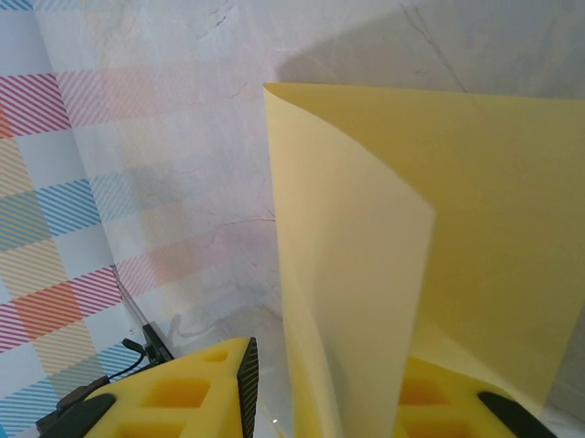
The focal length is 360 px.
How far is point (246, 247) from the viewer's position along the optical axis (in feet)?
0.594

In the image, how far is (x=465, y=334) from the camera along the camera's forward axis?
0.087 m

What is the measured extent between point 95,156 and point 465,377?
488 millimetres

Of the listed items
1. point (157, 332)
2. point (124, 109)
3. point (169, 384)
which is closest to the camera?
point (169, 384)

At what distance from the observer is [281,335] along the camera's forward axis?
180 millimetres

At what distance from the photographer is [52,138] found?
0.581 meters

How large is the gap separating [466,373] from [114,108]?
1.041 feet

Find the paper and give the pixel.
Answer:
(411,238)

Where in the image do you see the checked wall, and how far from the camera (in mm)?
[55,182], 598 mm

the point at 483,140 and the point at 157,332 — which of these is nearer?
the point at 483,140

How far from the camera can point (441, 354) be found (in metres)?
0.094

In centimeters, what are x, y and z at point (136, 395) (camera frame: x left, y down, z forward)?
(2.7, 3.1, 6.3)

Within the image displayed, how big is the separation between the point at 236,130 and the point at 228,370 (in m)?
0.107

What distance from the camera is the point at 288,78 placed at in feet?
0.381

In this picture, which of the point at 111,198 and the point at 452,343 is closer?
the point at 452,343

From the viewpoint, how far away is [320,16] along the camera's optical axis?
9.8 cm

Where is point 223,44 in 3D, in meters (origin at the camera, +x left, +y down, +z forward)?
(0.025, -0.069, 0.140)

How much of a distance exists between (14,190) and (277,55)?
625 millimetres

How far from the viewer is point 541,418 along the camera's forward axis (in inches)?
3.25
